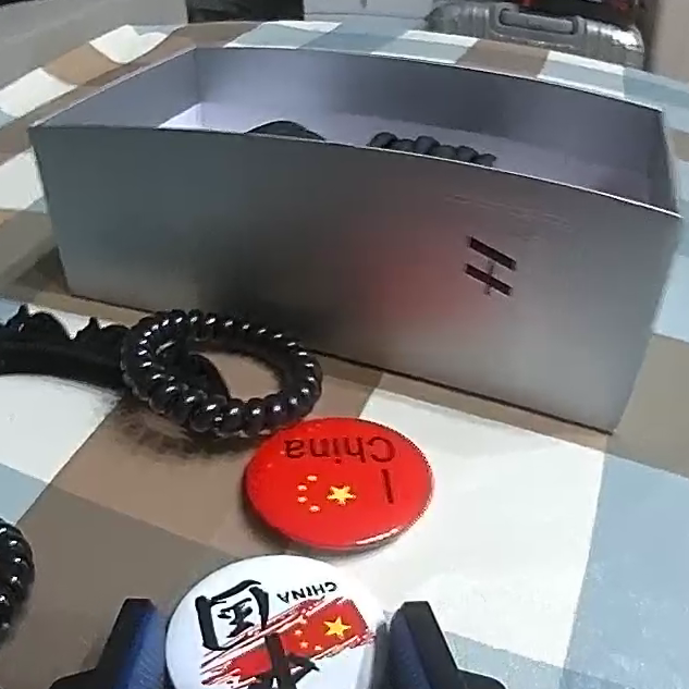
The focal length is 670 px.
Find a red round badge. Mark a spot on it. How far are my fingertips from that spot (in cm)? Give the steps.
Where the fingertips would meet: at (285, 630), depth: about 12.9 cm
Red round badge: at (336, 483), depth: about 14.8 cm
Forward = object depth - fingertip depth = 14.8 - 12.9 = 1.9 cm
Right of the fingertips: about 1.1 cm
Down from the fingertips: about -2.8 cm
Straight-line distance = sqrt(forward^2 + right^2 + down^2) = sqrt(1.9^2 + 1.1^2 + (-2.8)^2) = 3.6 cm
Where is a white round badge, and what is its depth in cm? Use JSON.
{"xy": [275, 641], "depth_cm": 12.1}
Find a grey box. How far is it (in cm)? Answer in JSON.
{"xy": [518, 278], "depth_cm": 14.6}
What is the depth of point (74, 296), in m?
0.22
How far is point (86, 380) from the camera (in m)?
0.19
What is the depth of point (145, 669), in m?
0.10
